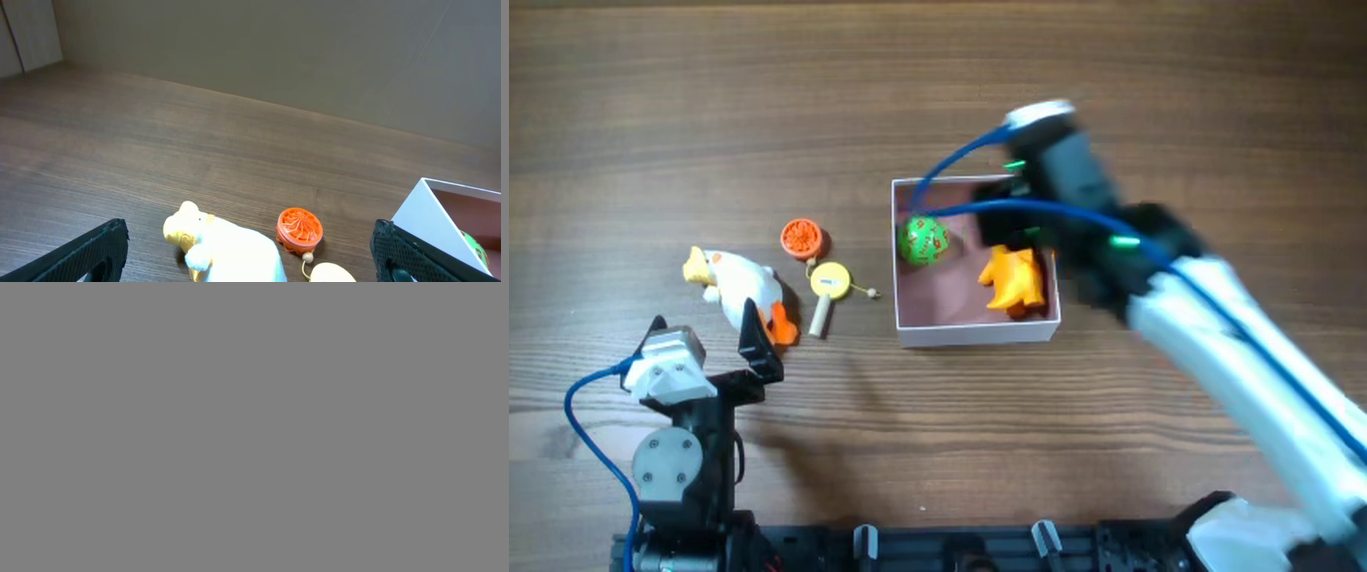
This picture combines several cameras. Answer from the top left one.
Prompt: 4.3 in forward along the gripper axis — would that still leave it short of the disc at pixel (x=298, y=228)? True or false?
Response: true

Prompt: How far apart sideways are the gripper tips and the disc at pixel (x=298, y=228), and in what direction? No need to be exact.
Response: right 2 in

